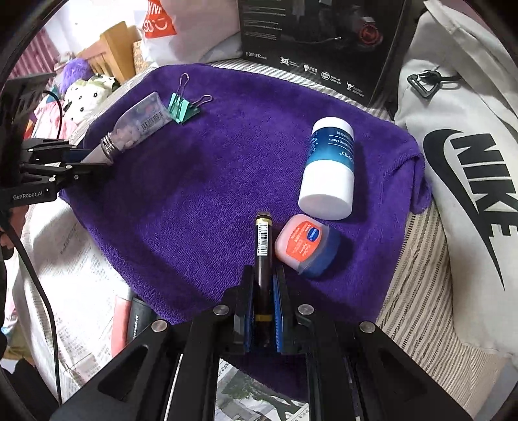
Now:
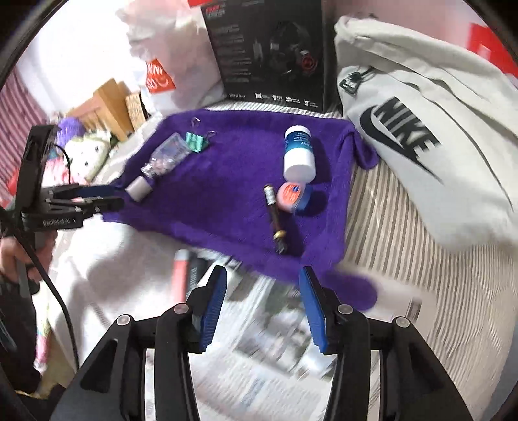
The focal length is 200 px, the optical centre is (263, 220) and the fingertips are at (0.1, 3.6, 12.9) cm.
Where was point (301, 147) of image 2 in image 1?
[339, 162]
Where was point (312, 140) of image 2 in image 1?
[355, 149]
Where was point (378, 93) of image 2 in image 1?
[465, 115]
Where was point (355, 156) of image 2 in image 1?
[411, 197]
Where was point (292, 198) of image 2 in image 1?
[304, 251]
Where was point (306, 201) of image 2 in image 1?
[327, 261]
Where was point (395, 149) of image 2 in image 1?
[465, 207]
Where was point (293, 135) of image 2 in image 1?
[329, 134]
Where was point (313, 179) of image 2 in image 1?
[344, 217]
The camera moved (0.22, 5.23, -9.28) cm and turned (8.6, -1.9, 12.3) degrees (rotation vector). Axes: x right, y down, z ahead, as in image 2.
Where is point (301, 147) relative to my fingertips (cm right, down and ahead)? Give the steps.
Same point in image 1: (339, 162)
Lens distortion: small
Corrected for the turn = (339, 162) rotated by (-8.6, 1.9, -12.3) degrees = (333, 178)
Disparity in x = 333 - 301 = 32 px
Pixels from centre = 333 - 263 = 70 px
Depth = (focal length * move right - pixels from centre * move ahead) / disparity = (200 * 0.22 - 70 * (-9.28)) / 32 = (44 - (-649.6)) / 32 = 693.6 / 32 = 21.7 cm
Right of the camera ≈ 4.5 cm
Down from the camera ≈ -8.4 cm
From the fingertips = (right, down, depth) - fingertips = (4.5, -8.4, 21.7) - (0.1, 3.6, 12.9) = (4.4, -12.0, 8.8) cm
Between the fingers? no
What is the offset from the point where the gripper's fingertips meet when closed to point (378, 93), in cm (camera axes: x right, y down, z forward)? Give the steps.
Same point in image 1: (465, 115)
Lens distortion: too large to triangulate
Depth ≈ 18.1 cm
Right of the camera ≈ 14.4 cm
Down from the camera ≈ -16.0 cm
From the fingertips = (right, down, depth) - fingertips = (14.4, -16.0, 18.1) - (0.1, 3.6, 12.9) = (14.3, -19.6, 5.2) cm
Between the fingers? no
